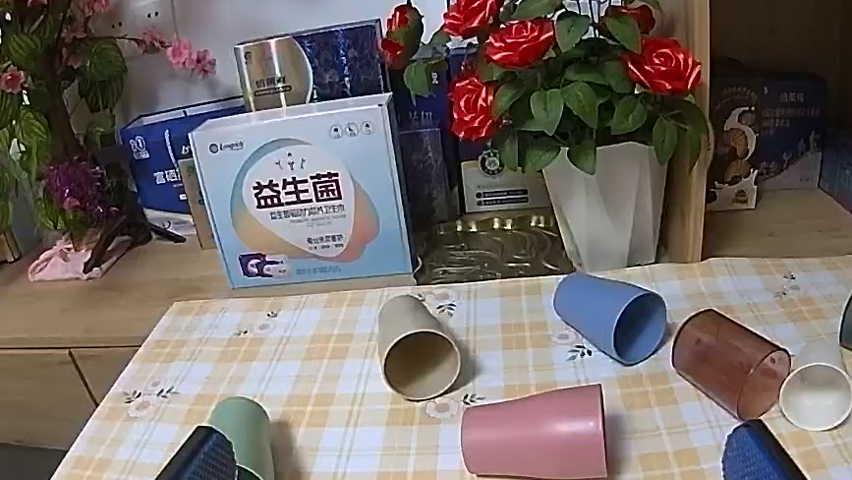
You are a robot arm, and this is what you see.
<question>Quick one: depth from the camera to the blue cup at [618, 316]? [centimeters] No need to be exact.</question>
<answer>54 centimeters</answer>
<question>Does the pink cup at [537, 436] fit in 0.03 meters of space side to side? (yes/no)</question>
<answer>no</answer>
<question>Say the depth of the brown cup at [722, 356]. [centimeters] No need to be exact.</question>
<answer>48 centimeters</answer>
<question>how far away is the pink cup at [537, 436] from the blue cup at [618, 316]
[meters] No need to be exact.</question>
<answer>0.16 meters</answer>
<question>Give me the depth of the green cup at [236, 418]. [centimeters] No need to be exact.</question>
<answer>45 centimeters</answer>
